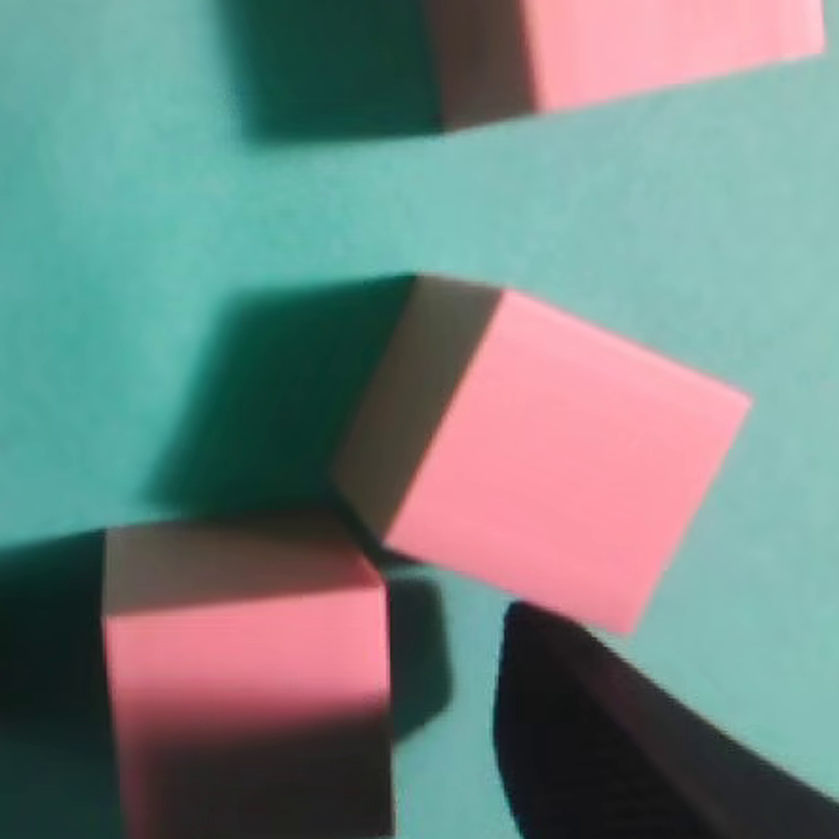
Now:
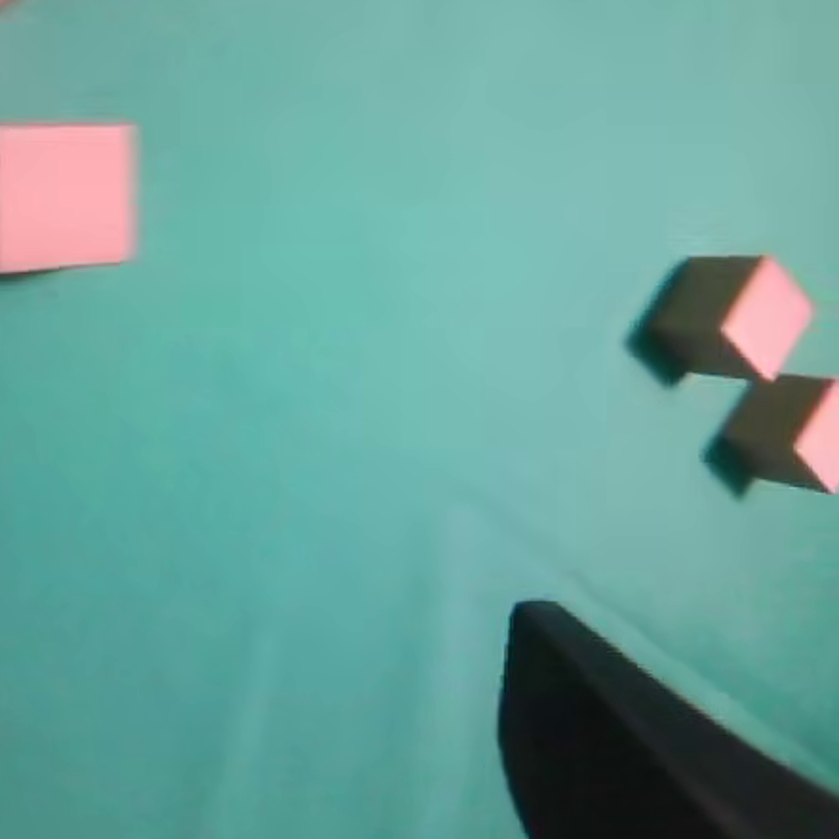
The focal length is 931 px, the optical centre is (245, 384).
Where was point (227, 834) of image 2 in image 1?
out of view
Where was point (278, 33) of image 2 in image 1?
out of view
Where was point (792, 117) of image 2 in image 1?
out of view
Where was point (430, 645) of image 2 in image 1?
out of view
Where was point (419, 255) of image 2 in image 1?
out of view
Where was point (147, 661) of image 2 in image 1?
out of view
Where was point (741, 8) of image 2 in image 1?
out of view
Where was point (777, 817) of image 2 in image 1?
on the gripper
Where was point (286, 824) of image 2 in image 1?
out of view
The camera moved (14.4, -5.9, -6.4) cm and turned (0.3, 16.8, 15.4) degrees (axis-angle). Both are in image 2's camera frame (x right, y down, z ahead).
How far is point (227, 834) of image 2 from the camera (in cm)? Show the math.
Same point in image 1: out of view, so can't triangulate
Depth: about 27.8 cm
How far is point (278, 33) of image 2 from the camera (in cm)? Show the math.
Same point in image 1: out of view, so can't triangulate
Depth: about 25.5 cm
